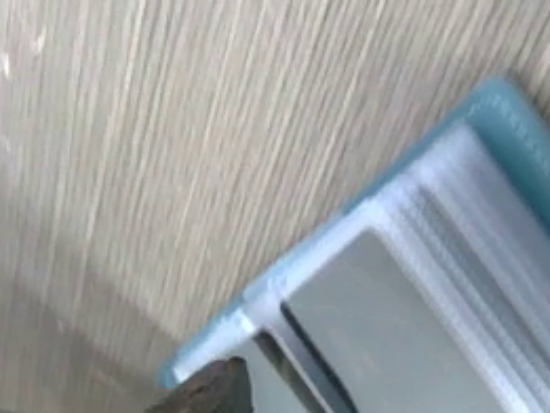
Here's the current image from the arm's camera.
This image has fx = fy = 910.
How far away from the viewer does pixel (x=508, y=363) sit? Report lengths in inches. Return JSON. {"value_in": 7.6}
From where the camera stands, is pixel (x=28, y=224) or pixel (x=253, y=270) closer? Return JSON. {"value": "pixel (x=253, y=270)"}
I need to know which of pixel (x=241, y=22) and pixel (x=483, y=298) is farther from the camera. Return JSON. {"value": "pixel (x=241, y=22)"}
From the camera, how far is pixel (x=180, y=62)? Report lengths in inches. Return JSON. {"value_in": 9.7}
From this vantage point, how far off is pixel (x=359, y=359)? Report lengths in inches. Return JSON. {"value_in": 8.3}
